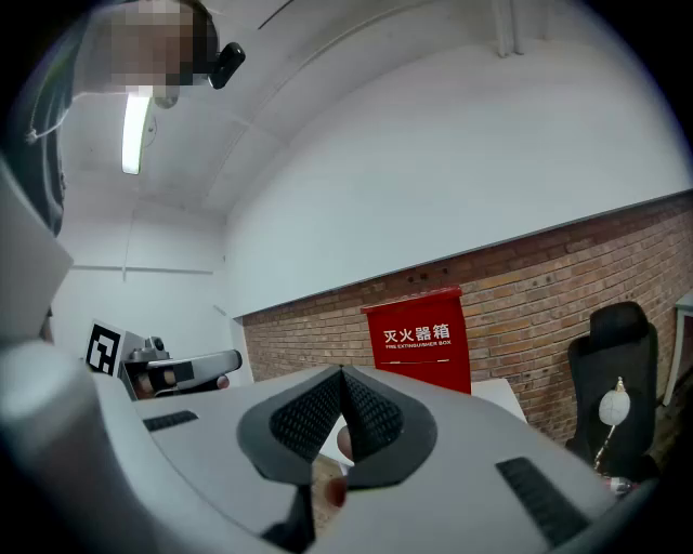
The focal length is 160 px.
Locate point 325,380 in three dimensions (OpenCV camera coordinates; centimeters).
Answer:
(-1.3, 6.2, 8.9)

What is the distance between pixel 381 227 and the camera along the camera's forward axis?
90.5 centimetres

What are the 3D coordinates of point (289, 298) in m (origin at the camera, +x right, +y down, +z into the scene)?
(-0.481, 0.171, 1.325)

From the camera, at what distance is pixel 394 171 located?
85.7 cm

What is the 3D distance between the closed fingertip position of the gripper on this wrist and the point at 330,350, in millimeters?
1237

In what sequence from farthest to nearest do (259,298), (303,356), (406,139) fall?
(259,298) > (303,356) > (406,139)

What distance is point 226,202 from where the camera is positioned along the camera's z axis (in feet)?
6.901

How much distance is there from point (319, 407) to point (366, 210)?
40.09 inches

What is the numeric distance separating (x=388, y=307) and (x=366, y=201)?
70.0 centimetres

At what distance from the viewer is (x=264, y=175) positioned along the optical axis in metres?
1.730

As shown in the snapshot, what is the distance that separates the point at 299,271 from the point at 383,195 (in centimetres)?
82.5

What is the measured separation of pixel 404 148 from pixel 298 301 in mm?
1426

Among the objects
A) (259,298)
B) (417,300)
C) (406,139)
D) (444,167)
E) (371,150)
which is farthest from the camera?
(259,298)

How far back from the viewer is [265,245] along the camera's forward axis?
157.8 cm

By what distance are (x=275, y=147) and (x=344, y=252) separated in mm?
1622

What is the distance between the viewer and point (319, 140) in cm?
122.6

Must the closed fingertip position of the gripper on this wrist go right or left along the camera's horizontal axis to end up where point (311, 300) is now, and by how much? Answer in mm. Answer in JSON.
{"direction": "left", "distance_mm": 294}

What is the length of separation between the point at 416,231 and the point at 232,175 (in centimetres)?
233.6

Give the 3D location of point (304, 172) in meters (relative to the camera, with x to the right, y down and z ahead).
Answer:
(-0.379, -0.950, 1.304)

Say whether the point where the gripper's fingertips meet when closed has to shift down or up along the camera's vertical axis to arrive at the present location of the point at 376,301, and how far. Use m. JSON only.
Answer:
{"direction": "down", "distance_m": 0.100}

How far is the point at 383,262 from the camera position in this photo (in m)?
0.896

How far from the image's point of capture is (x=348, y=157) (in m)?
1.050

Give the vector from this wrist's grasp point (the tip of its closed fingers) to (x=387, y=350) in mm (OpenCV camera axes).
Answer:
(156, 216, 463)

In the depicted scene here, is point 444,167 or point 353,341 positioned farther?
point 353,341

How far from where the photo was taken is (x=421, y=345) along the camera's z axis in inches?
19.61

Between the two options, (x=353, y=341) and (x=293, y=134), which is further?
(x=293, y=134)

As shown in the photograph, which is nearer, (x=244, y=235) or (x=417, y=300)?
(x=417, y=300)
